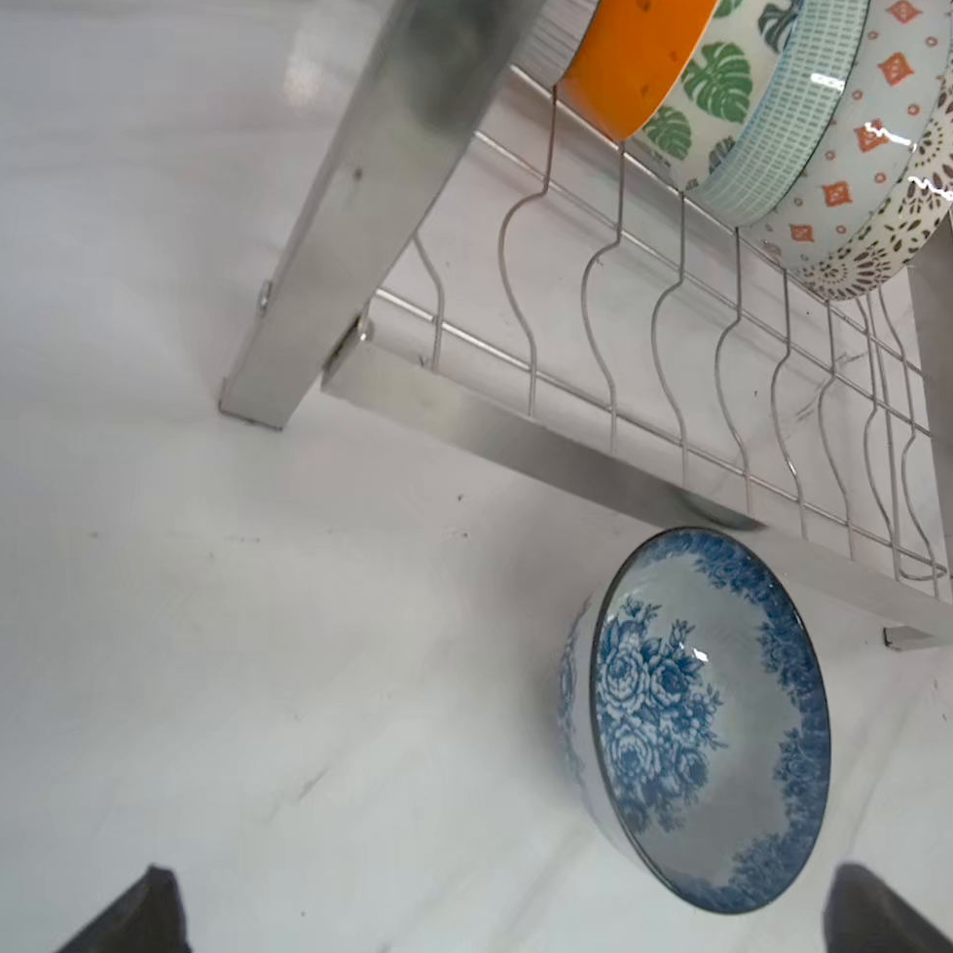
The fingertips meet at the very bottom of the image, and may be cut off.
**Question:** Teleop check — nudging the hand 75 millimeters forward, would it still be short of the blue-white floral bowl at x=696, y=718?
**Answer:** yes

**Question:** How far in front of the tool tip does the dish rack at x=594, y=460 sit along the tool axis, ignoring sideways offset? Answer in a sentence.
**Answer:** The fingertips would draw even with the dish rack at x=594, y=460 after a forward move of 13.0 centimeters.

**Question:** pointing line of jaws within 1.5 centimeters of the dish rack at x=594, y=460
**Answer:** no

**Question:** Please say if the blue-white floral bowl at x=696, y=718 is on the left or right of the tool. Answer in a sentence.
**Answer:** To bring the tool in line with the blue-white floral bowl at x=696, y=718, nudge it right.

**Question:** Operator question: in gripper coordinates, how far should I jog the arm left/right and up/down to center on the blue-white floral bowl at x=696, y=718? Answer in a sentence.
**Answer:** The in-plane displacement from the gripper axis to the blue-white floral bowl at x=696, y=718 amounts to 8.1 centimeters to the right and 10.0 centimeters down.

